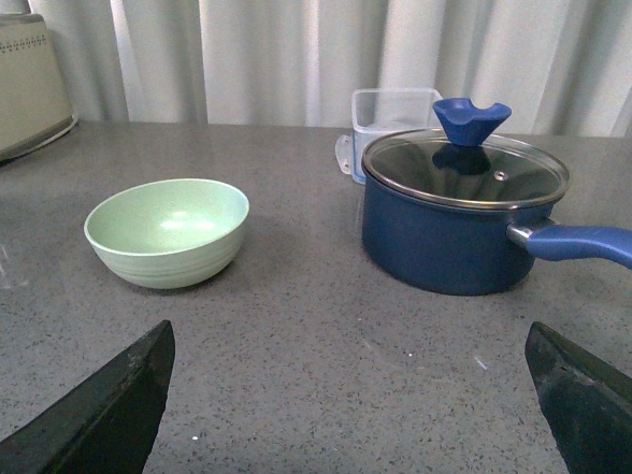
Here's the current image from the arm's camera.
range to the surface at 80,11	707 mm
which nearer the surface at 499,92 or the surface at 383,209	the surface at 383,209
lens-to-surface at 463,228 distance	322 mm
